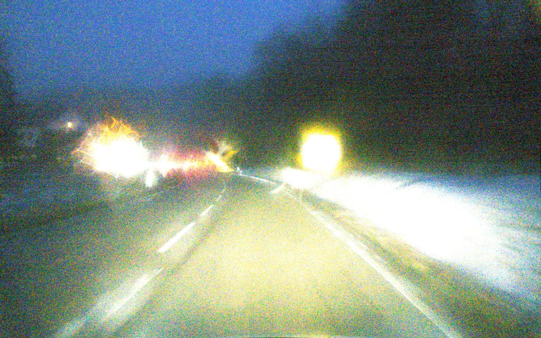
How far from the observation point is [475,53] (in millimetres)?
14506

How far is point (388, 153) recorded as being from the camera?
2472 cm

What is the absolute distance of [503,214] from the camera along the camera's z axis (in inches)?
320

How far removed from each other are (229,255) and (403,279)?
302cm

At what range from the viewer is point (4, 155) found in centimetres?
6929

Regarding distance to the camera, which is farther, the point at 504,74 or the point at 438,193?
the point at 504,74

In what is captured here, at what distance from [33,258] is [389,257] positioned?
5.90 metres

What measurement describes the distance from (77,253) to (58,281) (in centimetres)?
186

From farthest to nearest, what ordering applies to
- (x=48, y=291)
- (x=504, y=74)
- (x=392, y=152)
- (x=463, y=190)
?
(x=392, y=152) > (x=504, y=74) > (x=463, y=190) > (x=48, y=291)

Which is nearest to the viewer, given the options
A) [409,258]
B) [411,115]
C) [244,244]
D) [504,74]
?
[409,258]

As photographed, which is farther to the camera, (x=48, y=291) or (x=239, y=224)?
(x=239, y=224)

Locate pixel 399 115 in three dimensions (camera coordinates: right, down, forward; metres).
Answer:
(6.64, -2.60, 24.19)

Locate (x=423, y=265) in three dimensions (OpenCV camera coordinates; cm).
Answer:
(217, 137, 661)

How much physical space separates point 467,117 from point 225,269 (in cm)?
1260

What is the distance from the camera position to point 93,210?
15.2 metres

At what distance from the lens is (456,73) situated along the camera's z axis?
1643 centimetres

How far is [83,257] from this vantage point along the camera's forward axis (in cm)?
763

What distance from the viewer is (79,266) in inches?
275

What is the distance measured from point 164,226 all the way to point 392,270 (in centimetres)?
651

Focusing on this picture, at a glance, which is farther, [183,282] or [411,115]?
[411,115]

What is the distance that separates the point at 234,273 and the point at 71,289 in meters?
2.20

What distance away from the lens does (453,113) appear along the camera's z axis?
703 inches

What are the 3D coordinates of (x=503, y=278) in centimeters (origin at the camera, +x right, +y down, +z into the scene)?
(305, 143, 606)
